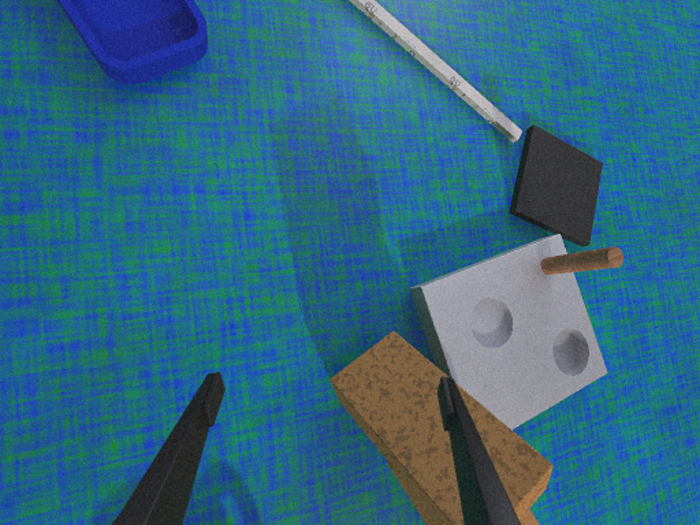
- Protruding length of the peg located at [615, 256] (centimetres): 6
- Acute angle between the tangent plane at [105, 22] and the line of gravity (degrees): 90
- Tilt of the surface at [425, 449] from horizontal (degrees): 52
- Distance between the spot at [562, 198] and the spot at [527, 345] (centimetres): 15
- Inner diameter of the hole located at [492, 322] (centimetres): 4
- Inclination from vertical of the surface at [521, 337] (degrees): 90
